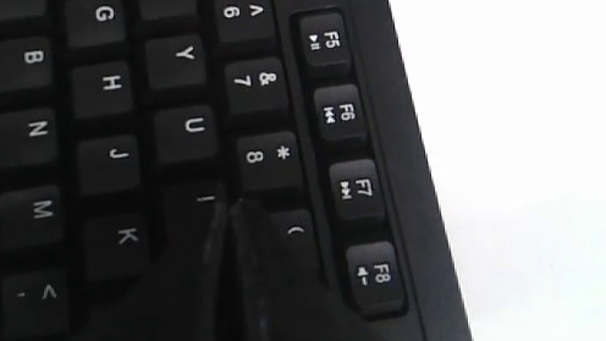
Is the keyboard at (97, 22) leftward or rightward of the gripper?
A) right
B) left
B)

In the direction the gripper is pointing, how far off is the keyboard?
A) 0.03 m
B) 0.05 m
B)

